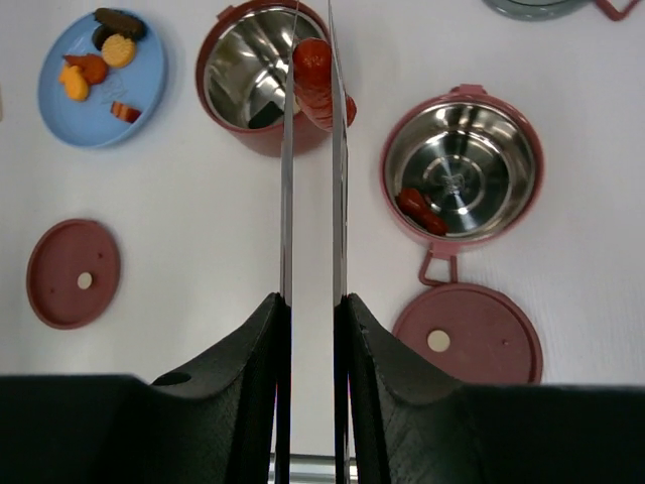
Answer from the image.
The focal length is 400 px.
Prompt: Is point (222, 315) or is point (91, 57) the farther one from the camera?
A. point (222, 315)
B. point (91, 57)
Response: B.

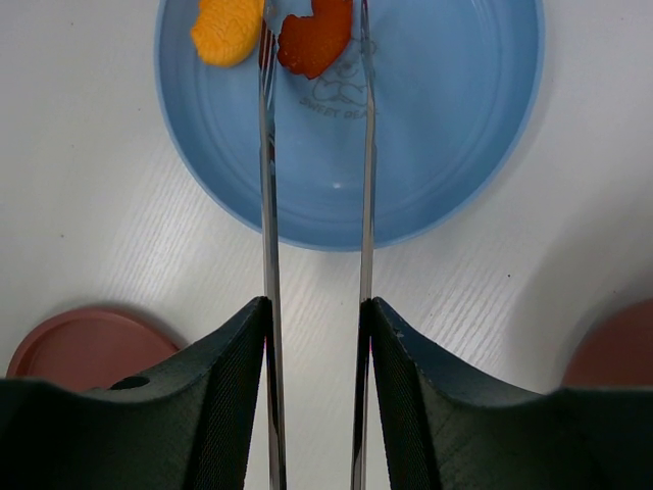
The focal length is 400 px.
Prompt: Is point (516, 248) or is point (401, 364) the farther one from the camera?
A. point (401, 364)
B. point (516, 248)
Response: B.

